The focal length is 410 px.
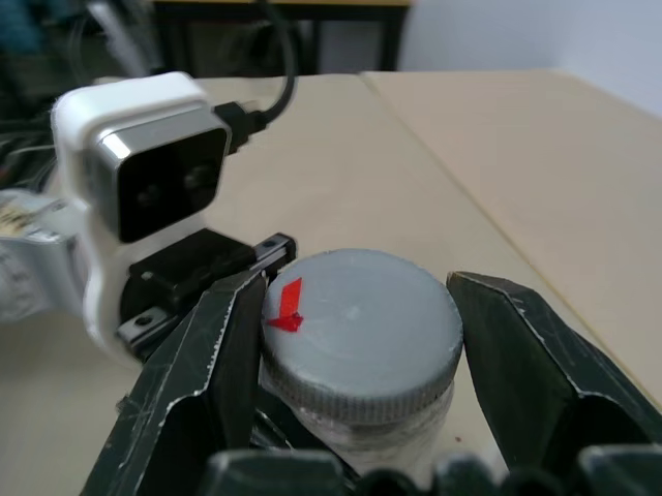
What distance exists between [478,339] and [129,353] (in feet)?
0.35

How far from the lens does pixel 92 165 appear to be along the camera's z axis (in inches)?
4.49

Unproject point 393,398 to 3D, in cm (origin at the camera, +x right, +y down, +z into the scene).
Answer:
(1.3, 2.9, 7.8)

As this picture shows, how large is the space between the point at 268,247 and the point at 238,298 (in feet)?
0.31

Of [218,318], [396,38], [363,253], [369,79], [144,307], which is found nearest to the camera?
[218,318]

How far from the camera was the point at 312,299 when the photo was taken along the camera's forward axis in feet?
0.31

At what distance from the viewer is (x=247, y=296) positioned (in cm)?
8.3

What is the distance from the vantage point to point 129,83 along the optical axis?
121mm

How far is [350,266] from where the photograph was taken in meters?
0.10

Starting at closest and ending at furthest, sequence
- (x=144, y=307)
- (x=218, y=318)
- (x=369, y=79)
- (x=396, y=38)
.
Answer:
(x=218, y=318), (x=144, y=307), (x=369, y=79), (x=396, y=38)

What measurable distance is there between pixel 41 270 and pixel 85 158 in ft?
0.32

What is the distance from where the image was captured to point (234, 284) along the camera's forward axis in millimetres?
86

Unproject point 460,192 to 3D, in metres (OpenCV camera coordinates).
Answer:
(0.132, -0.054, 0.401)

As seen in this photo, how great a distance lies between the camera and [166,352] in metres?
0.07

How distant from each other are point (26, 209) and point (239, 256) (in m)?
0.11

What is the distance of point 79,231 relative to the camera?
0.449 ft

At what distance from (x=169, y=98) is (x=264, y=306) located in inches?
2.88

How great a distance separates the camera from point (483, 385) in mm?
84

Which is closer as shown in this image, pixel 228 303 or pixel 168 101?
pixel 228 303

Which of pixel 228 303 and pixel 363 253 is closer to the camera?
pixel 228 303

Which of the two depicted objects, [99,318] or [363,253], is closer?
[363,253]

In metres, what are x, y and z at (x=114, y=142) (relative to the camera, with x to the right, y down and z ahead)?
(-0.057, -0.029, 0.109)

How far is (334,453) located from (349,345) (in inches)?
1.12
